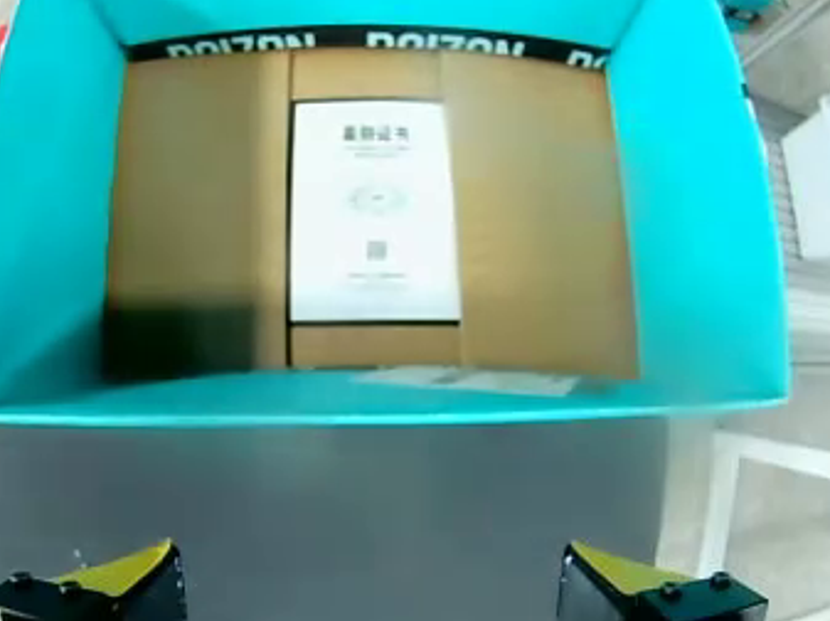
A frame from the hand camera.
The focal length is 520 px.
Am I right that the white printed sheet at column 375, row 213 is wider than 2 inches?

yep

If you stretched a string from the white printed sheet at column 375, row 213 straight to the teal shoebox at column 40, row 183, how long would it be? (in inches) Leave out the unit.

8.8

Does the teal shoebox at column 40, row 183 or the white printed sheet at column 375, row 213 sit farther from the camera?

white printed sheet

